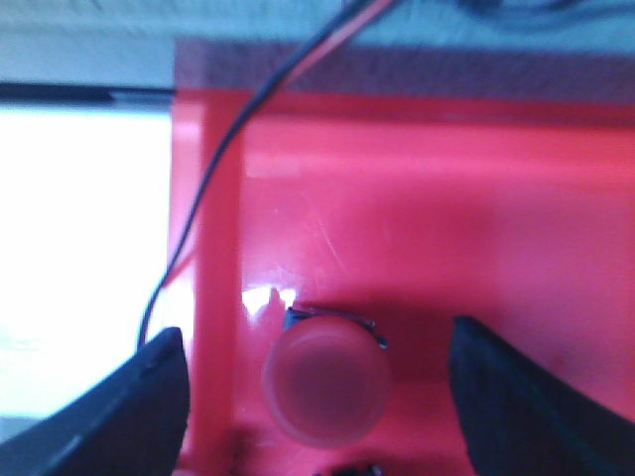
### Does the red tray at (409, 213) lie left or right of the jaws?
right

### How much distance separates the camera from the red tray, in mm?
approximately 205 mm

